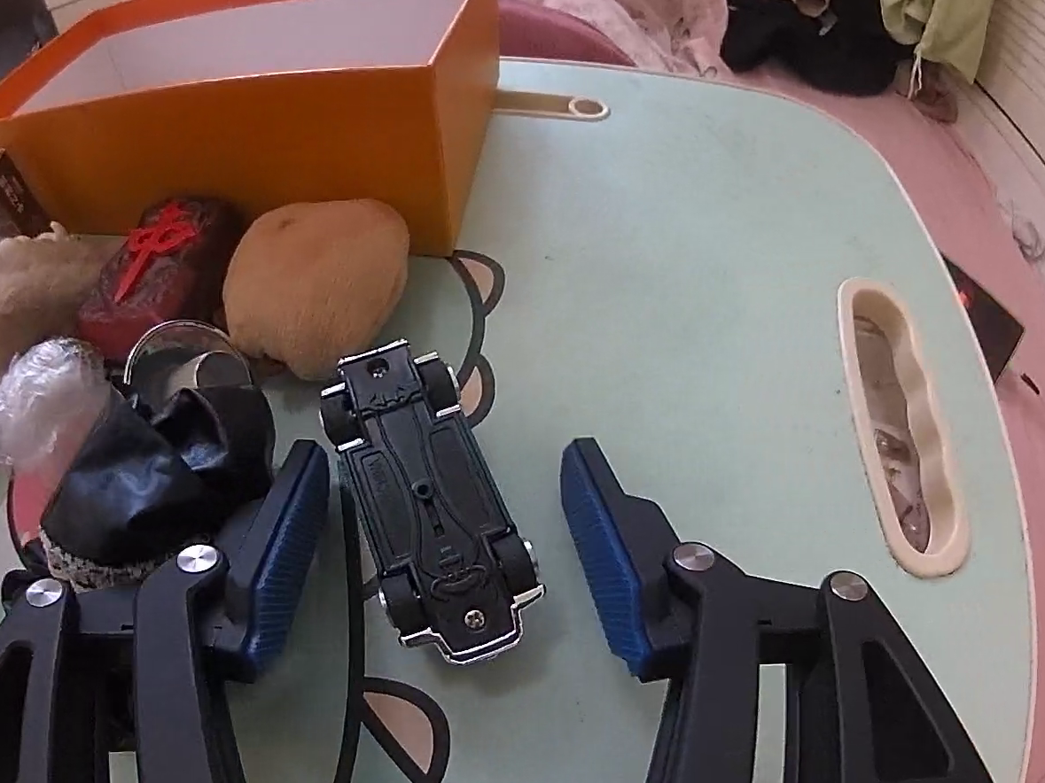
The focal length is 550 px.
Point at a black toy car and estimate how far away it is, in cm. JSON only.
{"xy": [456, 570], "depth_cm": 9.2}
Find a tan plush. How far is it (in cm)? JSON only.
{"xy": [314, 282], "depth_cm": 13.3}
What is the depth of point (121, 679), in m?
0.061
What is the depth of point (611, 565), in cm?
8.1
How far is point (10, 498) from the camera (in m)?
0.125
